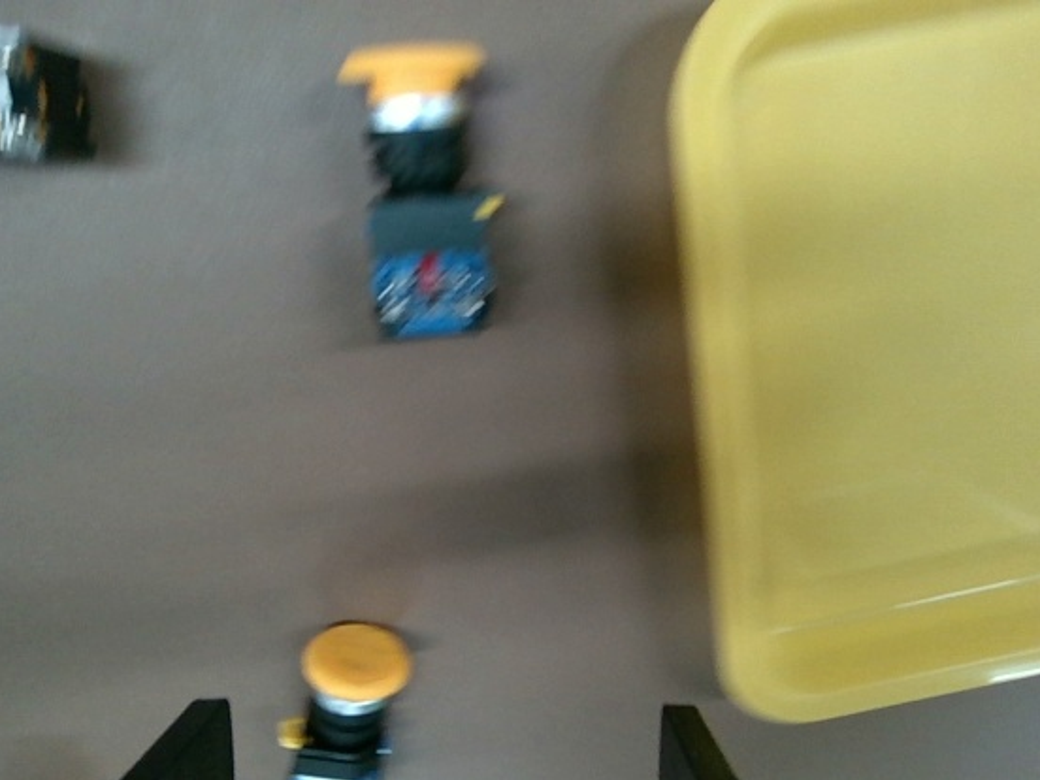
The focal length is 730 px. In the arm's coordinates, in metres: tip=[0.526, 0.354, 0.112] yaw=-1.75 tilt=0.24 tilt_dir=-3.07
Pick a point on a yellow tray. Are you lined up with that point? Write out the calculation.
Yellow tray: at (888, 159)
Where the gripper would land: (450, 505)
Error right in the image ≈ 0.149 m
Error up in the image ≈ 0.120 m
Image right, in the arm's axes = (cos(yaw), sin(yaw)) = (cos(-1.75), sin(-1.75)) = (-0.178, -0.984)
Image up, in the arm's axes = (-sin(yaw), cos(yaw)) = (0.984, -0.178)
Move = error right · image right + error up · image up = 0.149 · (-0.178, -0.984) + 0.120 · (0.984, -0.178) = (0.092, -0.168) m
Target = tip + move = (0.526, 0.354) + (0.092, -0.168) = (0.618, 0.186) m
Length of the move = √(0.092² + (-0.168)²) = 0.192 m
Lined up (within 0.02 m)? 0.192 ≥ 0.02, so no
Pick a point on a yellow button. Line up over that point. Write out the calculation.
Yellow button: at (357, 660)
Where the gripper would land: (450, 505)
Error right in the image ≈ -0.038 m
Error up in the image ≈ -0.056 m
Image right, in the arm's axes = (cos(yaw), sin(yaw)) = (cos(-1.75), sin(-1.75)) = (-0.178, -0.984)
Image up, in the arm's axes = (-sin(yaw), cos(yaw)) = (0.984, -0.178)
Move = error right · image right + error up · image up = -0.038 · (-0.178, -0.984) + (-0.056) · (0.984, -0.178) = (-0.048, 0.047) m
Target = tip + move = (0.526, 0.354) + (-0.048, 0.047) = (0.478, 0.401) m
Length of the move = √((-0.048)² + 0.047²) = 0.067 m
Lined up already (within 0.02 m)? 0.067 ≥ 0.02, so no
